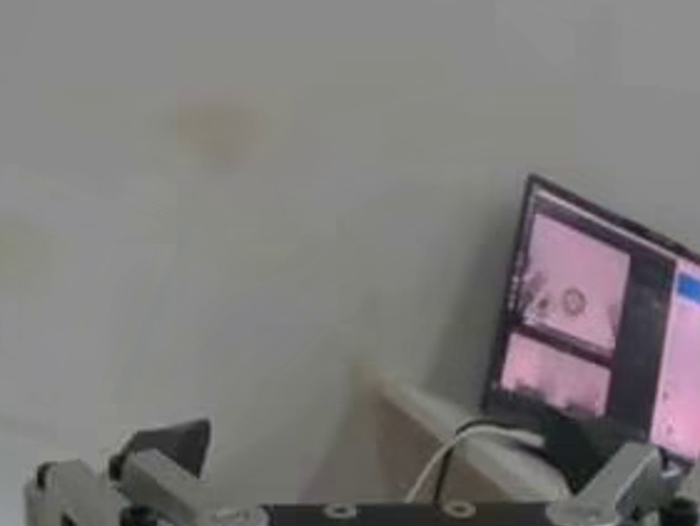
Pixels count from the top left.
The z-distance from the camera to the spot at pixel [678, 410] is 92.3 centimeters.
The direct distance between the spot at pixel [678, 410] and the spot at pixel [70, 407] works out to 64.9 centimeters.
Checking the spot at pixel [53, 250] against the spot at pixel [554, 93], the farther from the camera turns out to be the spot at pixel [554, 93].
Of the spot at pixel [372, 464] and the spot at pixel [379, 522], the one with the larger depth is the spot at pixel [372, 464].
